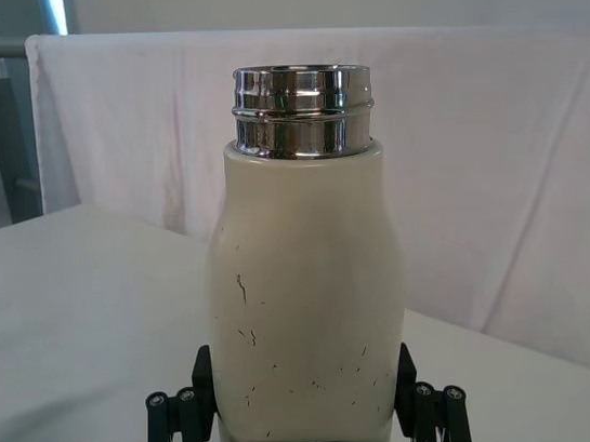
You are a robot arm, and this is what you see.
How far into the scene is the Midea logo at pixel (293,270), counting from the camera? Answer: Not in this picture
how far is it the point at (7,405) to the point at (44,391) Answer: About 2.8 centimetres
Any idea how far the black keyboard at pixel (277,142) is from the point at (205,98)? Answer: Not in frame
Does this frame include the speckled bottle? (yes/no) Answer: Yes
